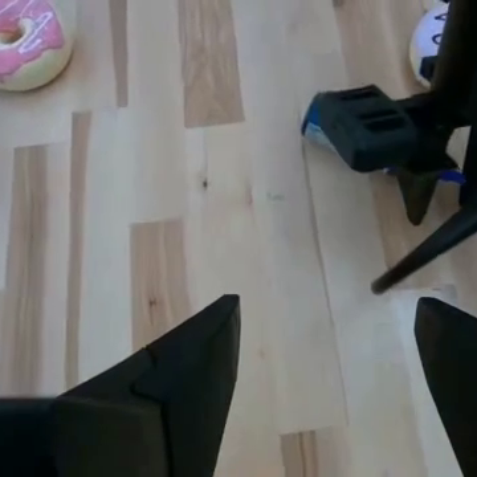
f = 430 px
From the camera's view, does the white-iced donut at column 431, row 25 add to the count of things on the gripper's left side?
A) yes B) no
B) no
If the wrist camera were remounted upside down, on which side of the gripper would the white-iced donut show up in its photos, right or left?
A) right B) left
B) left
